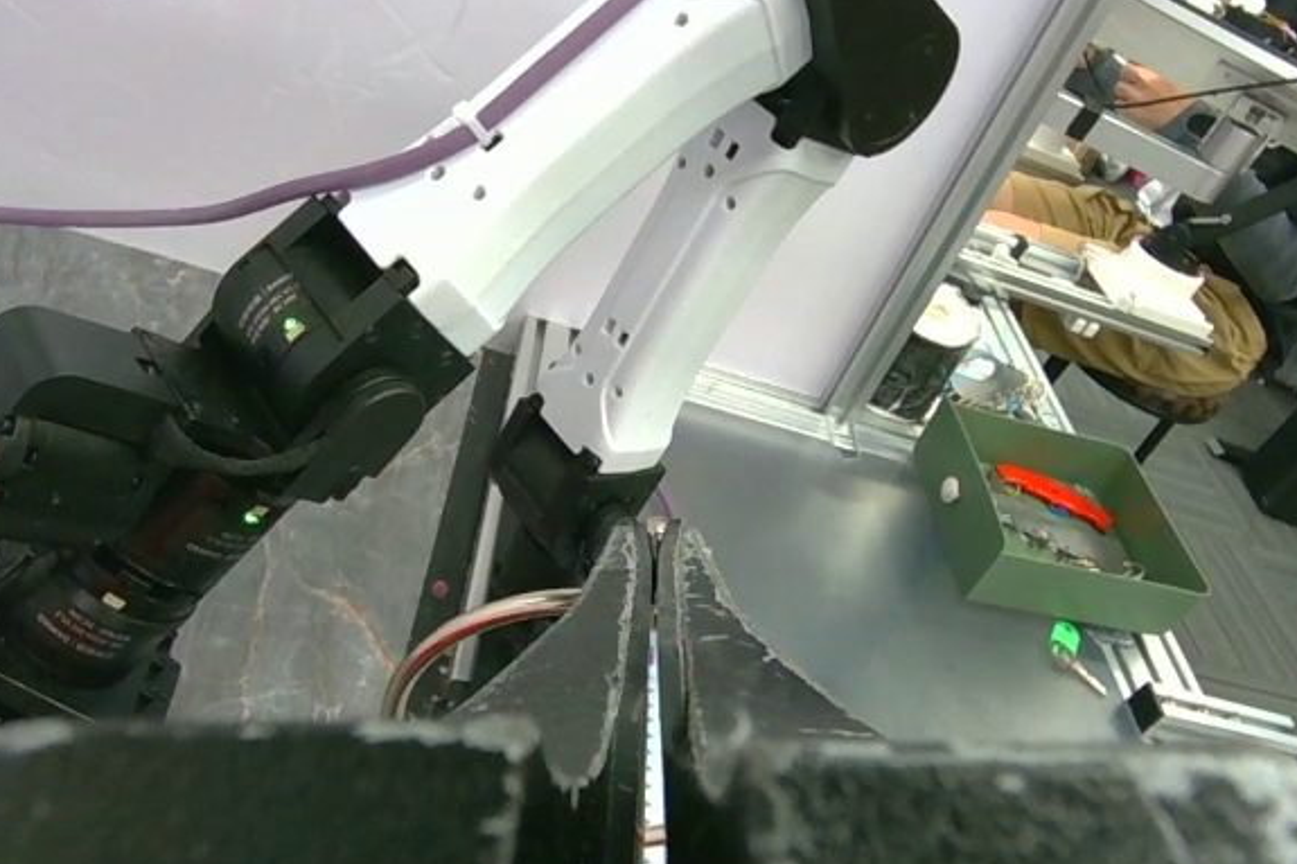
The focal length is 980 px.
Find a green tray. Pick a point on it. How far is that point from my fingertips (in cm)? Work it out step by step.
Where the fingertips would meet: pixel (658, 549), depth ~ 14.9 cm
Green tray: pixel (1009, 576), depth ~ 75.0 cm
Ahead = object depth - fingertip depth = 75.0 - 14.9 = 60.1 cm
Right of the fingertips ~ 26.3 cm
Down from the fingertips ~ 9.7 cm
Total distance = sqrt(ahead**2 + right**2 + down**2) = sqrt(60.1**2 + 26.3**2 + 9.7**2) = 66.3 cm
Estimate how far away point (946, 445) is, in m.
0.85
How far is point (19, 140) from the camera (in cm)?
73.4
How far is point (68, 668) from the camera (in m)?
0.35
